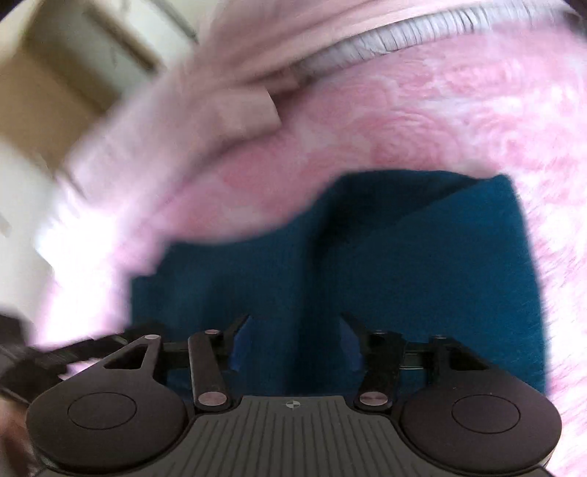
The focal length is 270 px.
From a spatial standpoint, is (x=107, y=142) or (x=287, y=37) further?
(x=107, y=142)

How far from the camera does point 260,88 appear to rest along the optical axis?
12.85 inches

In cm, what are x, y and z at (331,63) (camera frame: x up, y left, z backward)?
(29.3, -5.8, -33.5)

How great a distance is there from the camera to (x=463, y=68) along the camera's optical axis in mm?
227

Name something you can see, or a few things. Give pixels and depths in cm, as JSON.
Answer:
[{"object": "pink rose-patterned blanket", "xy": [458, 110], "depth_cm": 20.9}]

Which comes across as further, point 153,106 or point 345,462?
point 153,106

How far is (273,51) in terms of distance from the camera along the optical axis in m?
0.294

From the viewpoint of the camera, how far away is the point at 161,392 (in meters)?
0.056

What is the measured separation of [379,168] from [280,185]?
0.358 ft

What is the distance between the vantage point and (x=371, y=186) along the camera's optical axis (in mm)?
202

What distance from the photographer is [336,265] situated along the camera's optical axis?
193 millimetres

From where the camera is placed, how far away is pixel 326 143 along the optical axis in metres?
0.282

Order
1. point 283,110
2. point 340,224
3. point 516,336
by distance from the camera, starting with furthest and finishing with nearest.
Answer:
point 283,110
point 340,224
point 516,336

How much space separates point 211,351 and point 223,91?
36.7cm

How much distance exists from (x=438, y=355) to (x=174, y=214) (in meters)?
0.407

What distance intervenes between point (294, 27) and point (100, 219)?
1.823 feet

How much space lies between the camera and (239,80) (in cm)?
31.4

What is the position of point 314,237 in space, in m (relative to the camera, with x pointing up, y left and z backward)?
(0.015, -0.017, -0.204)
